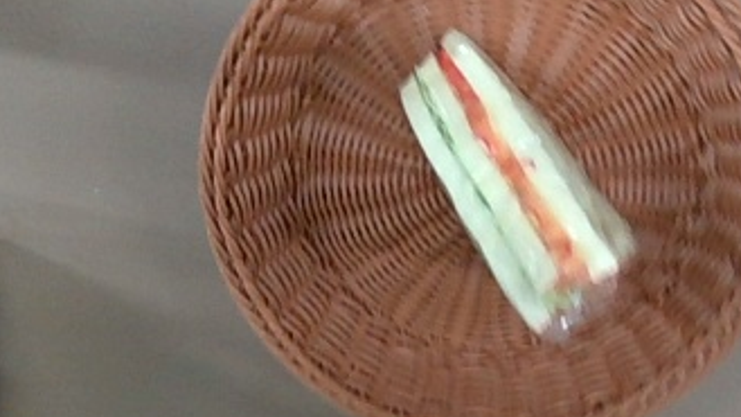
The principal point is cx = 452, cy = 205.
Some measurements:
If the camera's axes are x right, y down, z forward, what are the coordinates of the sandwich relative to the camera, in centimetres?

(4.2, 1.4, 36.8)

